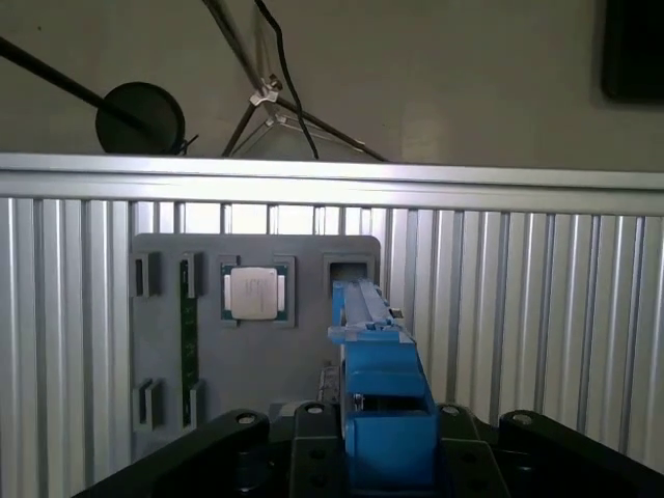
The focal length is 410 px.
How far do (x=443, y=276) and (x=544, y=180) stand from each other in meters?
0.120

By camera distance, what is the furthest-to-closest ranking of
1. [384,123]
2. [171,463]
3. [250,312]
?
[384,123], [250,312], [171,463]

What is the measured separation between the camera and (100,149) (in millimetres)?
1127

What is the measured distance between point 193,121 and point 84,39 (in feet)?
1.227

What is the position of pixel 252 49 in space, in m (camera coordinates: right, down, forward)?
(-0.217, -0.566, 1.125)

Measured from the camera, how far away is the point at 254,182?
34.4cm

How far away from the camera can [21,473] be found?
0.351 m

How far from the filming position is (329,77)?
113.2 centimetres

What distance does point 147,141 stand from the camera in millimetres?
1072

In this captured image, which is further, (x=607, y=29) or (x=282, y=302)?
(x=607, y=29)

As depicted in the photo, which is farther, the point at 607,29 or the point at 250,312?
the point at 607,29

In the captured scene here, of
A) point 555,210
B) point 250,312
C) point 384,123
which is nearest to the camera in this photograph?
point 250,312

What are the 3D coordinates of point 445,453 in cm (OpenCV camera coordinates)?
(2.6, 4.5, 9.2)

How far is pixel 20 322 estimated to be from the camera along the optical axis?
0.346m

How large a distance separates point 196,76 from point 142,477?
3.993 ft

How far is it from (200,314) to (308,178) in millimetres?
144

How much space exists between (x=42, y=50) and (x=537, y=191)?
52.66 inches

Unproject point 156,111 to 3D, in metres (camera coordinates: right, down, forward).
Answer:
(-0.461, -0.377, 1.074)

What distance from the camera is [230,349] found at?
0.342 m

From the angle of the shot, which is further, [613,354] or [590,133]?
[590,133]

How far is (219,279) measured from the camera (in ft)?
1.094

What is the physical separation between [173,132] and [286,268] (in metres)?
0.898

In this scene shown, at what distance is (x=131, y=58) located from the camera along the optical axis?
111.9 cm
